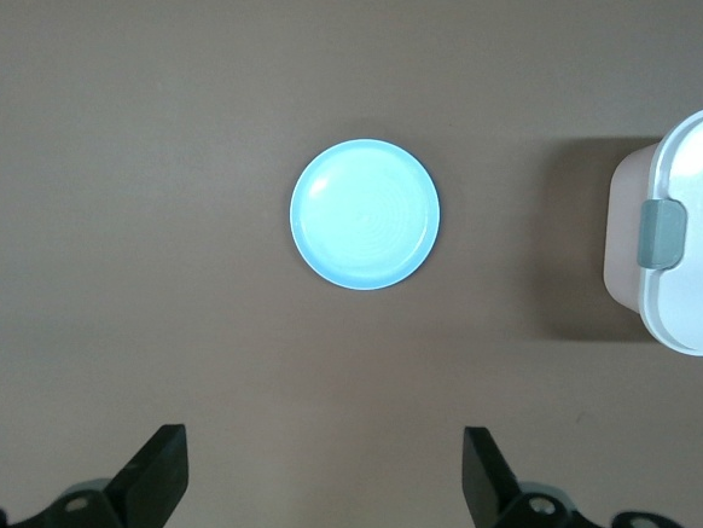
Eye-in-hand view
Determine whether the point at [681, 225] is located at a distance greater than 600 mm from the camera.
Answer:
No.
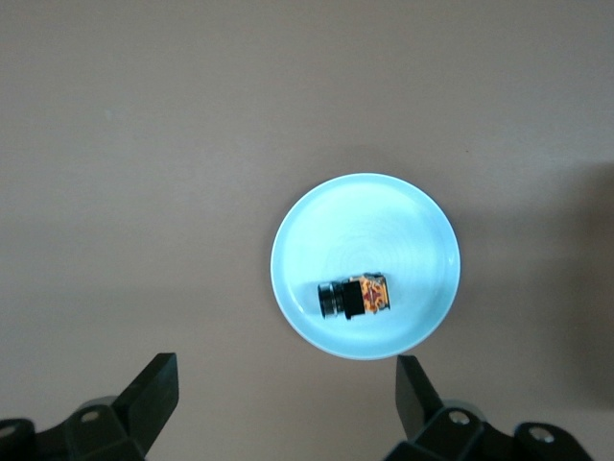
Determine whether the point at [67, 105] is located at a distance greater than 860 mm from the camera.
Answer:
No.
